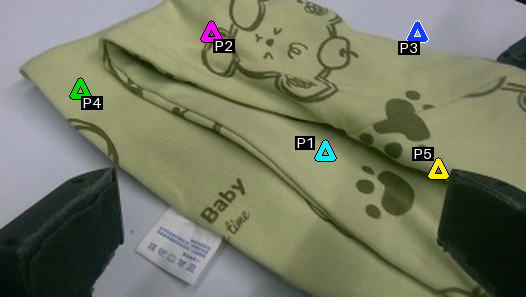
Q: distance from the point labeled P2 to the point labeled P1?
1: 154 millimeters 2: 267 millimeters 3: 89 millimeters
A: 3: 89 millimeters
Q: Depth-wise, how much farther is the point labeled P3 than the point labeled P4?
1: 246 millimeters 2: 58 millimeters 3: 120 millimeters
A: 3: 120 millimeters
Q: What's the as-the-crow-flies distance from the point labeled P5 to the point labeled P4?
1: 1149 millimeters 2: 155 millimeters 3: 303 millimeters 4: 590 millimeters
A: 2: 155 millimeters
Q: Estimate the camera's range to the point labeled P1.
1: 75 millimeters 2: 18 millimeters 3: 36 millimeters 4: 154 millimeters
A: 4: 154 millimeters
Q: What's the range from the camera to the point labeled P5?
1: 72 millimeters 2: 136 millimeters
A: 2: 136 millimeters
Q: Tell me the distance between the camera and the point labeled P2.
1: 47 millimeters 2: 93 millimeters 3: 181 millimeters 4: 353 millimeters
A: 3: 181 millimeters
